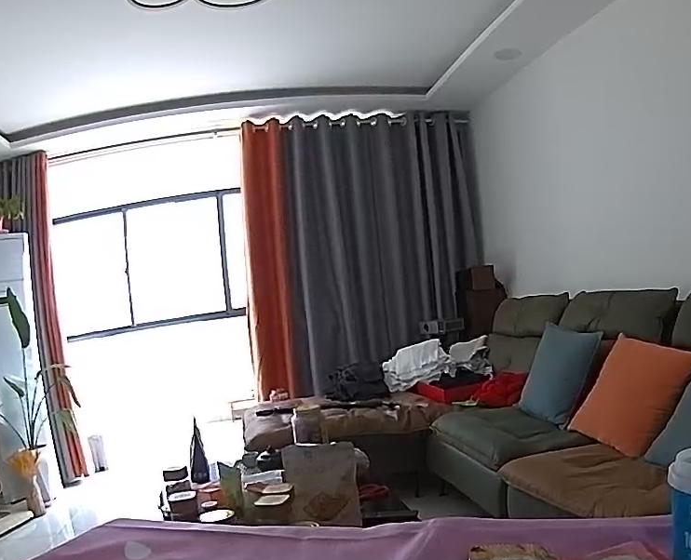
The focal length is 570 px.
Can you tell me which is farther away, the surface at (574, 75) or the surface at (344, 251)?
surface at (344, 251)
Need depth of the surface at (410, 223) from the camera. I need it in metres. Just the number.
4.0
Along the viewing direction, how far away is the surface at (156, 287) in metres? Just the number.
3.9
